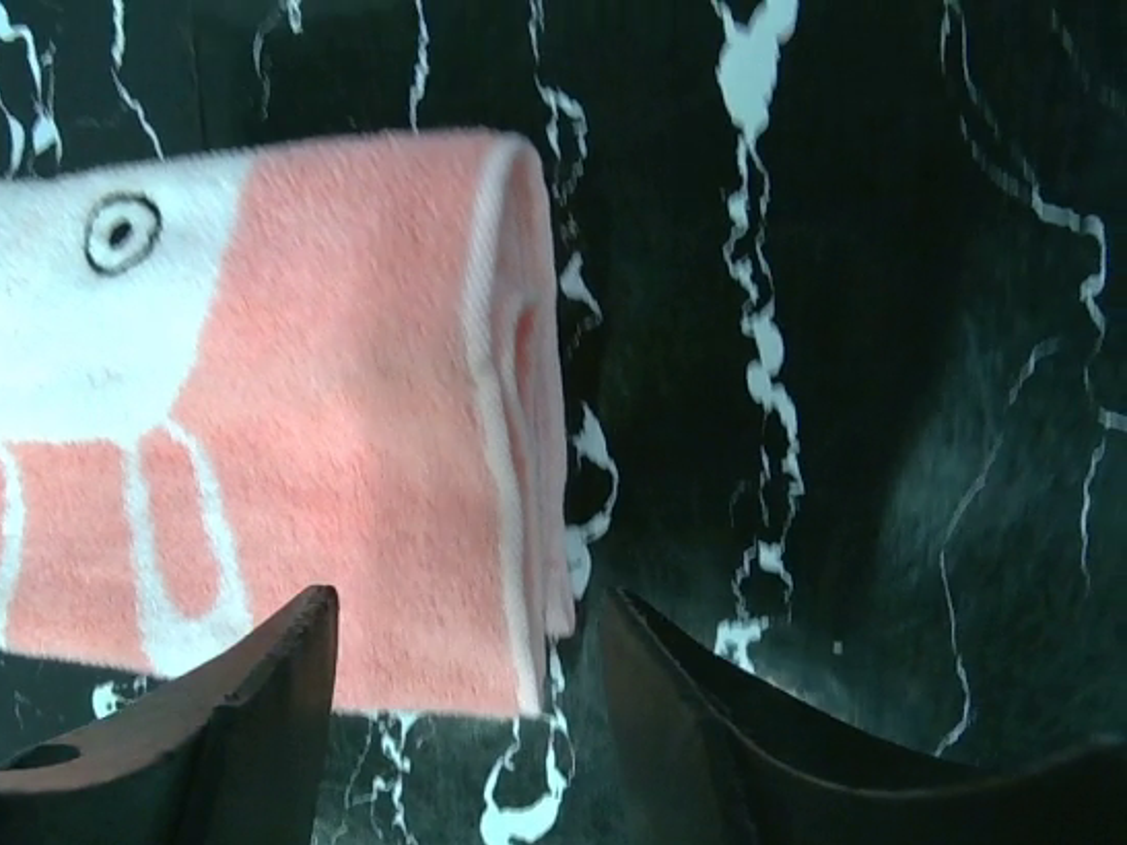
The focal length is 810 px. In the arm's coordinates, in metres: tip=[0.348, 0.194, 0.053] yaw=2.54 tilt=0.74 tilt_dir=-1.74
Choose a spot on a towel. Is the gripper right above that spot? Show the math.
Towel: at (283, 433)
Going straight down, the gripper lands at: (501, 578)
Gap right in the picture ≈ -0.047 m
Gap up in the picture ≈ 0.028 m
Picture right, in the arm's axes = (cos(yaw), sin(yaw)) = (cos(2.54), sin(2.54)) = (-0.824, 0.566)
Picture up, in the arm's axes = (-sin(yaw), cos(yaw)) = (-0.566, -0.824)
Move = gap right · picture right + gap up · picture up = -0.047 · (-0.824, 0.566) + 0.028 · (-0.566, -0.824) = (0.023, -0.050) m
New position = tip + move = (0.348, 0.194) + (0.023, -0.050) = (0.371, 0.144) m
Length of the move = √(0.023² + (-0.050)²) = 0.055 m
Lined up (within 0.02 m)? 0.055 ≥ 0.02, so no
